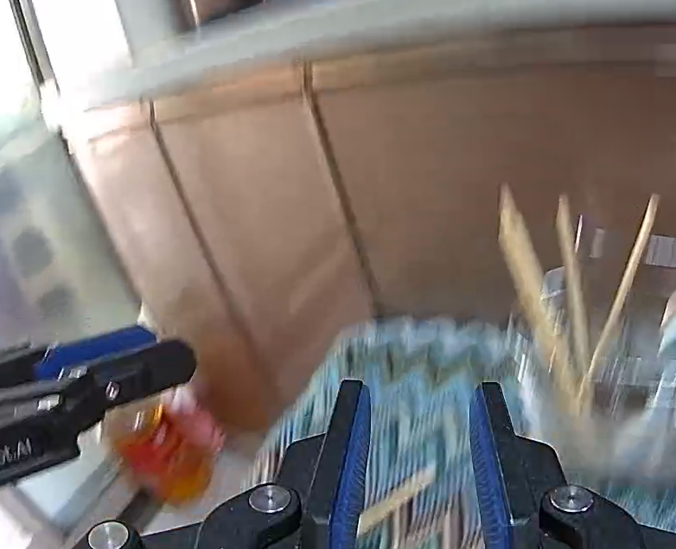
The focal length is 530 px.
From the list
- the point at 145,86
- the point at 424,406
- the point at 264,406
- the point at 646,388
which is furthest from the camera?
the point at 264,406

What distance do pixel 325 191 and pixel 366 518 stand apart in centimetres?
30.6

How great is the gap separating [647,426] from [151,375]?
0.28 metres

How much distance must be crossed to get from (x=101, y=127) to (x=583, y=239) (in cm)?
63.8

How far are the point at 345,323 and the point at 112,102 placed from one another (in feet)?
1.37

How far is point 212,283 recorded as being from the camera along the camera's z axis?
0.74 m

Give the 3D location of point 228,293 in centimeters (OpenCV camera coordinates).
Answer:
(-15.2, 2.7, 73.2)

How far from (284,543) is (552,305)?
11.08 inches

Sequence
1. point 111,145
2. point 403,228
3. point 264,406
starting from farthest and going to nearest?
point 264,406
point 111,145
point 403,228

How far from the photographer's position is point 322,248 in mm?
573

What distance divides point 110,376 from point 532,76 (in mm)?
328

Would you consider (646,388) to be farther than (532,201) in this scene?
No

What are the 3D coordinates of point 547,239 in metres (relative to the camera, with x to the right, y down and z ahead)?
(0.172, -0.029, 0.417)

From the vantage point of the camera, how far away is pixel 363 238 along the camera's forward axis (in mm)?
531

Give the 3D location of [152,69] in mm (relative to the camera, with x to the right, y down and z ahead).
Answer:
(-218, -228, 553)

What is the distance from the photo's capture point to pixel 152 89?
576 millimetres

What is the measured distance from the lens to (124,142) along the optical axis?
674mm

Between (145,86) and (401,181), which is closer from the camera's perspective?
(401,181)

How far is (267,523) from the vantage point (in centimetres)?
7.4

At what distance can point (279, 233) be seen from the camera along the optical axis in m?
0.60

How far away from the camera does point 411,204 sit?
0.47m

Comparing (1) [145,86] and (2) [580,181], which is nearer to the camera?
(2) [580,181]

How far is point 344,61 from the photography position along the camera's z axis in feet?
1.39
